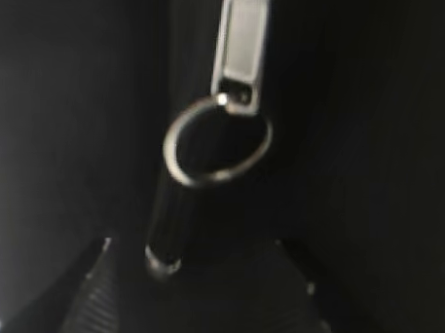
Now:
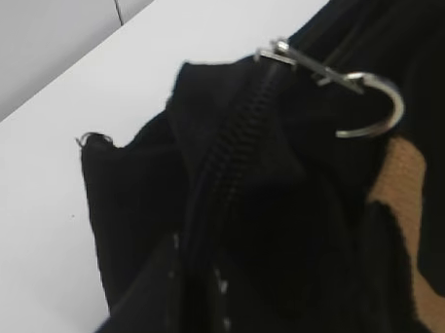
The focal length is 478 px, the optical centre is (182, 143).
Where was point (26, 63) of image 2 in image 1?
out of view
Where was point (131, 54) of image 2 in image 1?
out of view
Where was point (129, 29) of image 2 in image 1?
out of view
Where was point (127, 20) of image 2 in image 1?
out of view
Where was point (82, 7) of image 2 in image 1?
out of view
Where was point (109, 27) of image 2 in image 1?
out of view
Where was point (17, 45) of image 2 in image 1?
out of view
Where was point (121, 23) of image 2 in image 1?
out of view
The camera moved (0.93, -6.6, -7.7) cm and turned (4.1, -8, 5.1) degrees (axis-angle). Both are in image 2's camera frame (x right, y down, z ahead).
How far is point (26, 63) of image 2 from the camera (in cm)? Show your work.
Same point in image 1: out of view, so can't triangulate
Estimated depth ≈ 45.0 cm
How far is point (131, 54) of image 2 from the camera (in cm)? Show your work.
Same point in image 1: out of view, so can't triangulate
Estimated depth ≈ 50.1 cm
